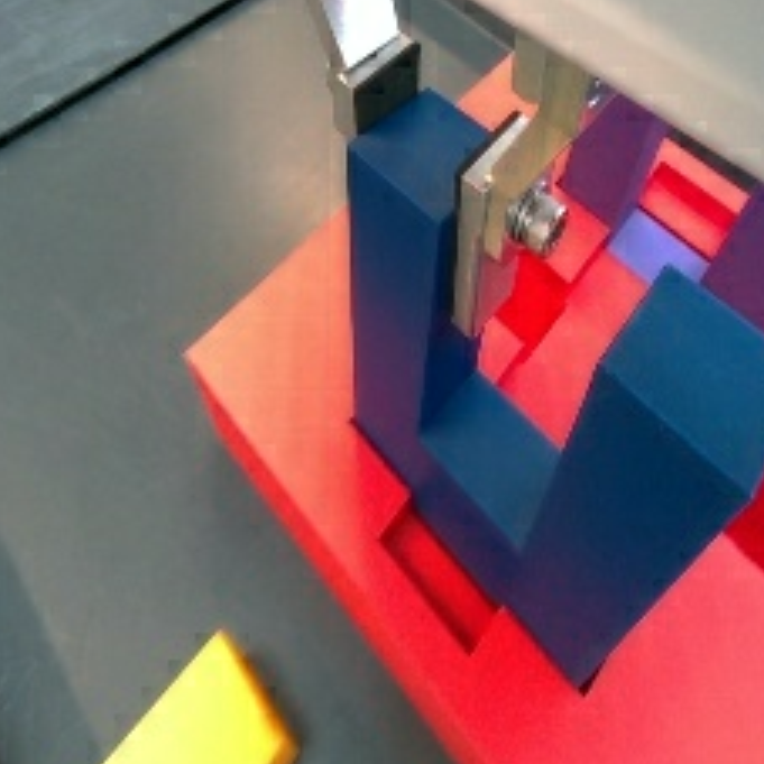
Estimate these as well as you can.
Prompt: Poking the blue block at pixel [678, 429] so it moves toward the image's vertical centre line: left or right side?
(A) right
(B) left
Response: A

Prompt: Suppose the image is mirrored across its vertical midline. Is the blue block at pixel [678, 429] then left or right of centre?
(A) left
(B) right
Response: A

